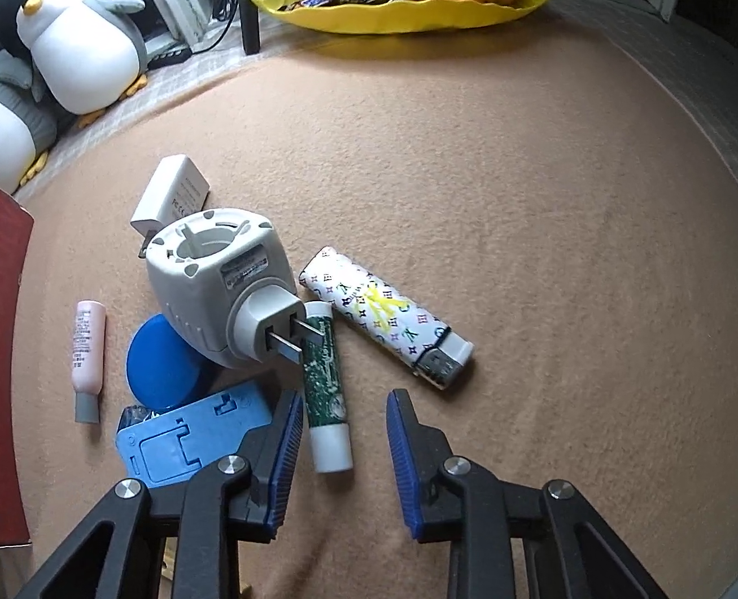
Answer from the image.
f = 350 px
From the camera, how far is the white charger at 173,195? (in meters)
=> approximately 0.162 metres
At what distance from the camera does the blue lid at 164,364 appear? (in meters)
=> approximately 0.144 metres
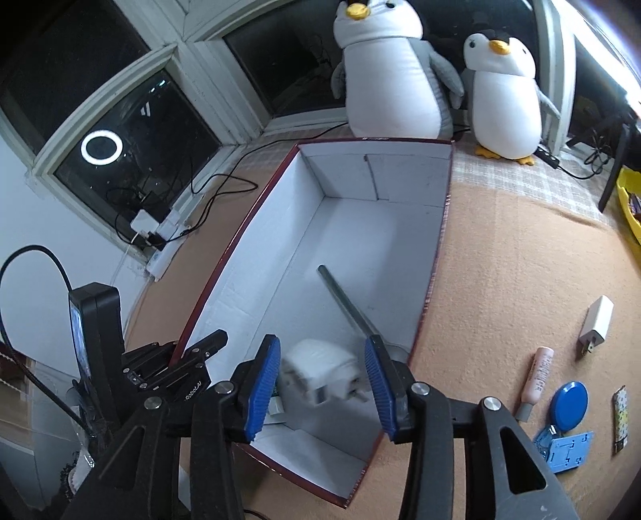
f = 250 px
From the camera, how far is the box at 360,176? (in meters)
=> approximately 0.298 metres
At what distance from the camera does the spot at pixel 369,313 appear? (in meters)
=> approximately 0.256 metres
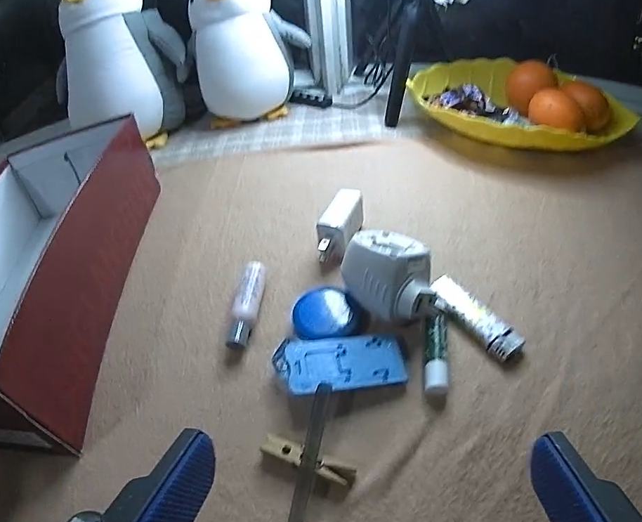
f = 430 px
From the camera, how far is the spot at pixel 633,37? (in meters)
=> approximately 0.521 metres
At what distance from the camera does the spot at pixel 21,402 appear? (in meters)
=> approximately 0.209 metres
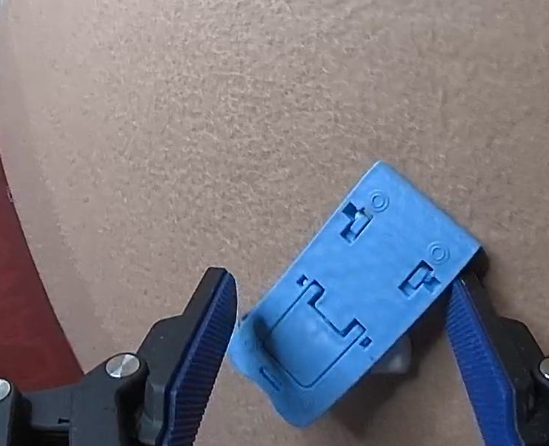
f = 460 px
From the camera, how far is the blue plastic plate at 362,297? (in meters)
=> approximately 0.121 metres
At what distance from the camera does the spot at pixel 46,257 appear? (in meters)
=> approximately 0.259 metres
